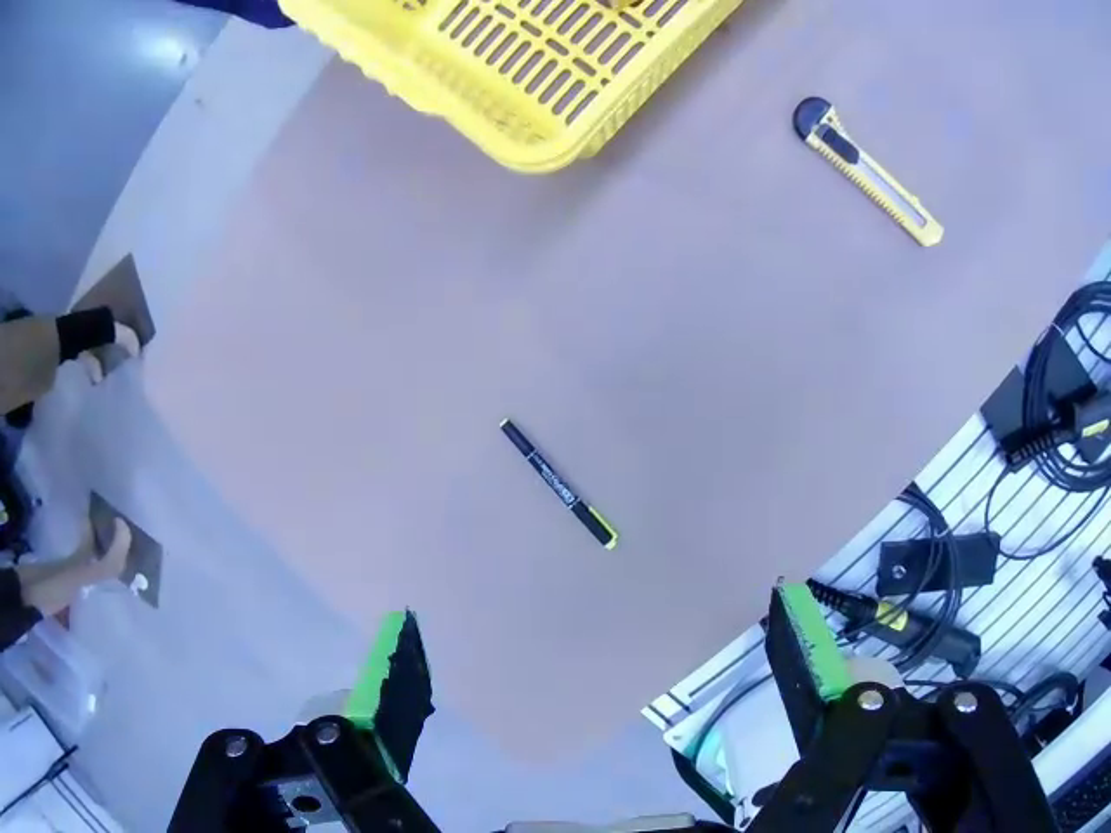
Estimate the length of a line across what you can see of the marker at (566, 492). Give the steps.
Physical span ≈ 13.4 cm
Endpoints: (501, 423), (616, 545)
Apparent span = √((616 − 501)² + (545 − 423)²) = 168 px
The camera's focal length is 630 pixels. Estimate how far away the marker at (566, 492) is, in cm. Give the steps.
Depth = focal length × physical span / apparent span = 630 × 13.4 / 168 = 50.2 cm
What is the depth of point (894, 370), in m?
0.434
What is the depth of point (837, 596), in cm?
61.2
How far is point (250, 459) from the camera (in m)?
0.555
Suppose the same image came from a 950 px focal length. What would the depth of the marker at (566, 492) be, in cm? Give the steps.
Depth = focal length × physical span / apparent span = 950 × 13.4 / 168 = 75.8 cm
